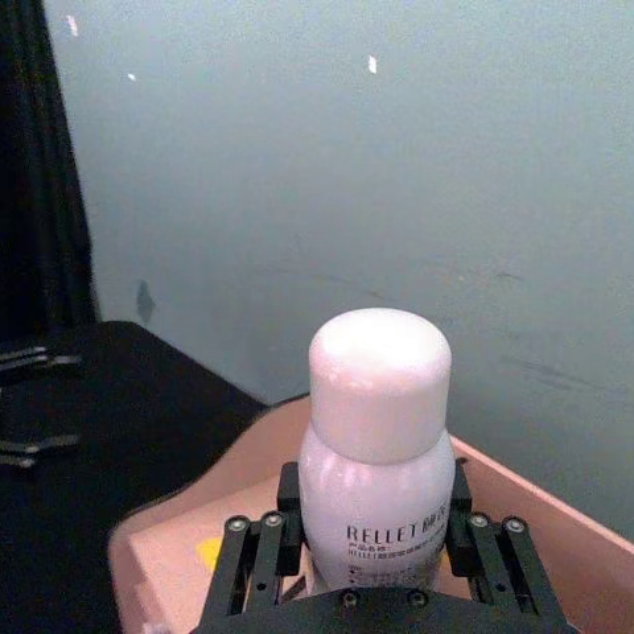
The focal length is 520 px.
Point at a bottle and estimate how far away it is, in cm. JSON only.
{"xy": [375, 461], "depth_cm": 11.4}
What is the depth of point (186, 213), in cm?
66.4
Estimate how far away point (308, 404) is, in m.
0.365
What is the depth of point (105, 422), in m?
0.582
